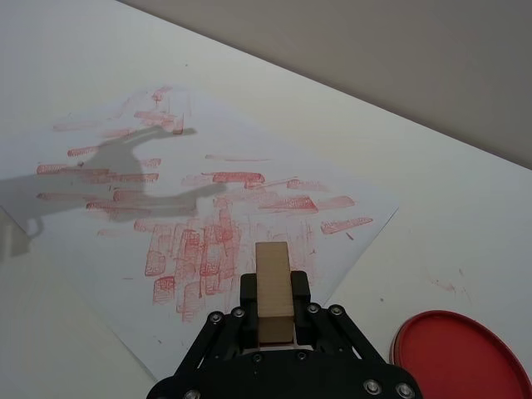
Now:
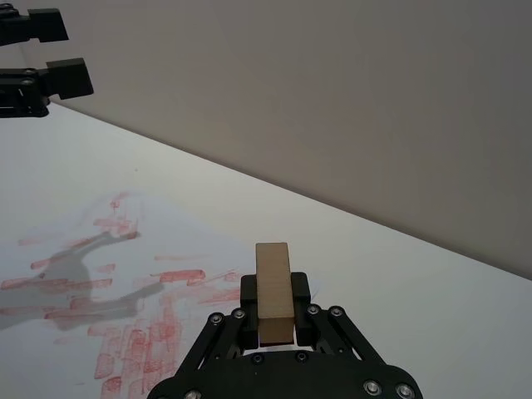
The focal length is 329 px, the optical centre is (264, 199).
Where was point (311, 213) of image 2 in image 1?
[383, 125]
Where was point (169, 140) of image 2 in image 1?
[215, 35]
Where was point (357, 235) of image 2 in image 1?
[439, 154]
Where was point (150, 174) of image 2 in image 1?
[195, 69]
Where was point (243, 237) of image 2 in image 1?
[306, 143]
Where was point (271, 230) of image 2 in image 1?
[337, 139]
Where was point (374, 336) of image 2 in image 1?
[466, 264]
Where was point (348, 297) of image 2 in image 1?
[433, 219]
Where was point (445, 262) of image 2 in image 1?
out of view
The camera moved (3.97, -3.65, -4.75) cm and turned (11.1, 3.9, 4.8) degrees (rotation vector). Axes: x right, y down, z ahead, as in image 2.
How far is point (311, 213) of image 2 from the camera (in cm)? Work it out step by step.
Match in image 1: (383, 125)
Lens distortion: small
Corrected for the turn = (383, 125) rotated by (-11.1, -3.9, -4.8) degrees = (352, 182)
Disparity in x = 352 - 311 = 41 px
Pixels from centre = 352 - 264 = 88 px
Depth = (focal length * move right - pixels from centre * move ahead) / disparity = (329 * 3.97 - 88 * (-4.75)) / 41 = (1306.13 - (-418)) / 41 = 1724.13 / 41 = 42.1 cm
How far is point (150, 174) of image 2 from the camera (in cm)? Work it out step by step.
Match in image 1: (195, 69)
Lens distortion: small
Corrected for the turn = (195, 69) rotated by (-11.1, -3.9, -4.8) degrees = (168, 143)
Disparity in y = 143 - 174 = -31 px
Pixels from centre = 143 - 199 = -56 px
Depth = (focal length * move down - pixels from centre * move ahead) / disparity = (329 * (-3.65) - (-56) * (-4.75)) / (-31) = (-1200.85 - 266) / (-31) = -1466.85 / (-31) = 47.3 cm
